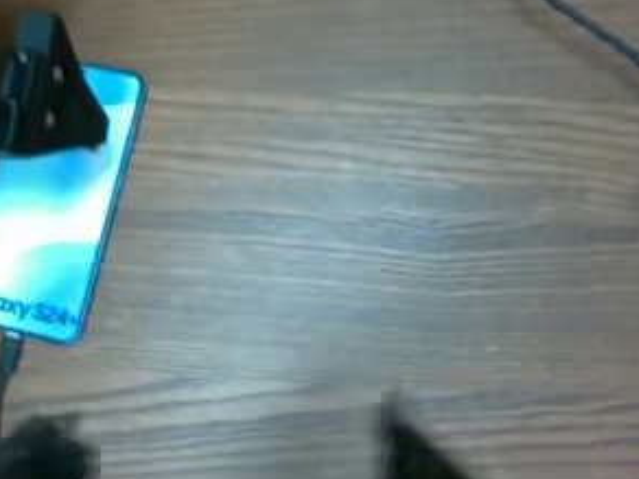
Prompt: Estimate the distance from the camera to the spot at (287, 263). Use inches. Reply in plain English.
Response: 15.5 inches from the camera.

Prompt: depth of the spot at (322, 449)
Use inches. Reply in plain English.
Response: Somewhere near 15.0 inches.

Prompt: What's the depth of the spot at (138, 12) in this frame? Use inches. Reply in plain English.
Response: The spot at (138, 12) sits about 16.3 inches away.

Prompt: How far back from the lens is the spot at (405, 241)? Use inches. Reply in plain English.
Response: 15.7 inches from the camera.

